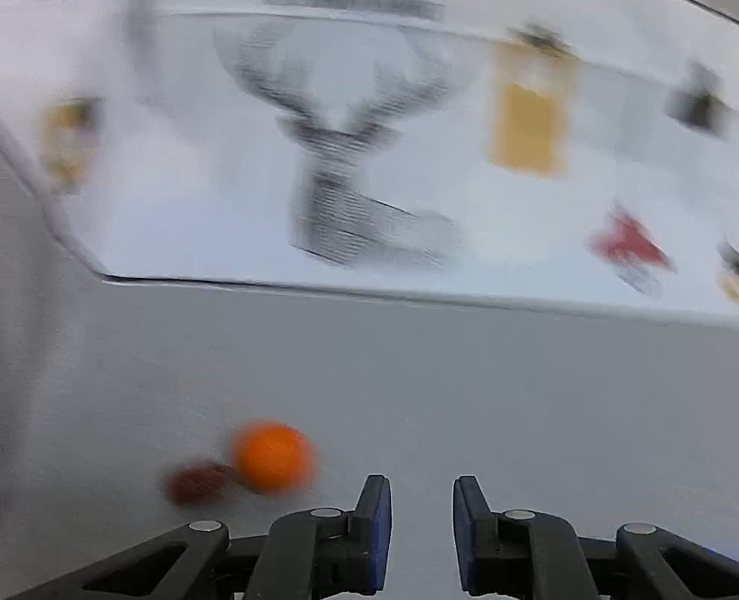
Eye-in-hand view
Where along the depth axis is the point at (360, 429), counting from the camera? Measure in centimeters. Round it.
Approximately 31 centimeters.

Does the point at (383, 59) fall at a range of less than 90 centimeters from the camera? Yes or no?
Yes.

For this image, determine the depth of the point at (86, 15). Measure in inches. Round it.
Approximately 13 inches.

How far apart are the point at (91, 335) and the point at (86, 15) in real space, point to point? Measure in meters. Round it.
Approximately 0.24 meters.

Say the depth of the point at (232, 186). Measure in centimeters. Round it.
Approximately 41 centimeters.

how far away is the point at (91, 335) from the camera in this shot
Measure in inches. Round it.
Approximately 13 inches.

